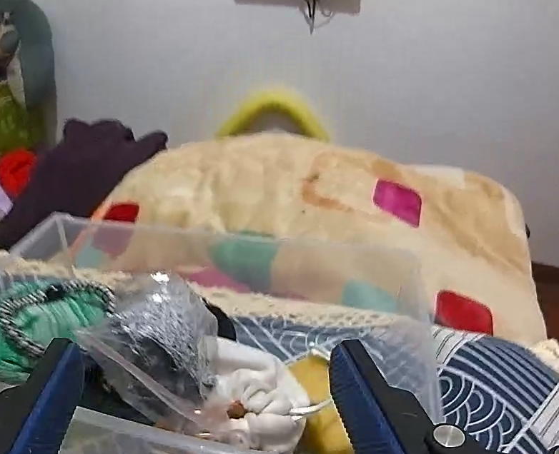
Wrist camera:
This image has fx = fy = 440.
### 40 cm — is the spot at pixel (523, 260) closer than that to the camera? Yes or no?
no

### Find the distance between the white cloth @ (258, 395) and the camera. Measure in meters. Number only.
0.180

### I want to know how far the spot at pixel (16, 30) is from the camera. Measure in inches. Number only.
53.4

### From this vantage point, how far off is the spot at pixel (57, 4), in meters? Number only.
1.434

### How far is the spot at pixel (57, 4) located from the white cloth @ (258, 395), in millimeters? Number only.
1793

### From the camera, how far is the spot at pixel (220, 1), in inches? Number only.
54.0

